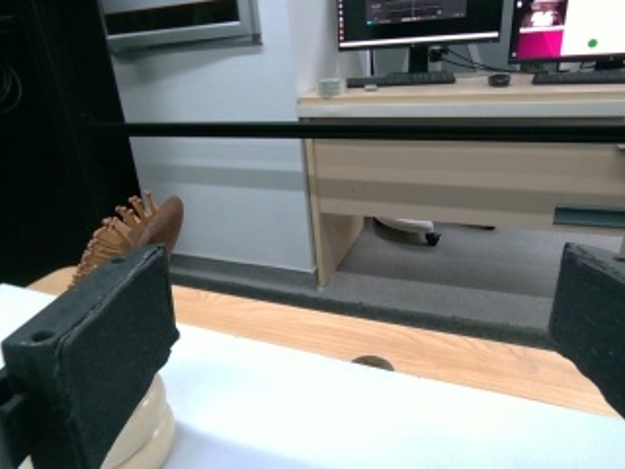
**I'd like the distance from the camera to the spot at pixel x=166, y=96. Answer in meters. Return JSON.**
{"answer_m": 1.561}

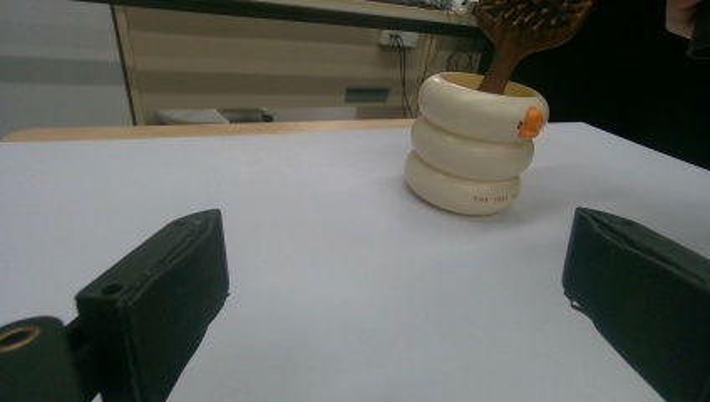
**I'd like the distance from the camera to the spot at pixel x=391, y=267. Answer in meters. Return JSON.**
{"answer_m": 0.233}

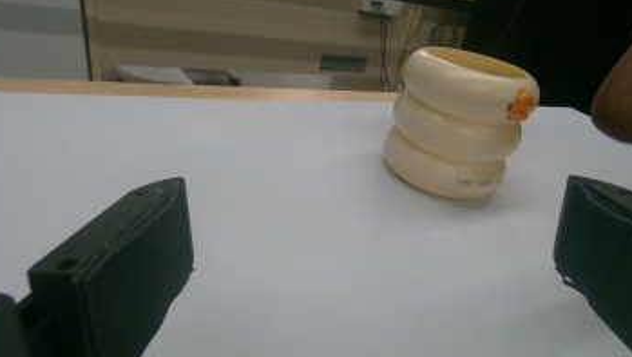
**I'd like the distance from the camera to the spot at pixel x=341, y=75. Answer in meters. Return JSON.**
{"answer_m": 1.630}

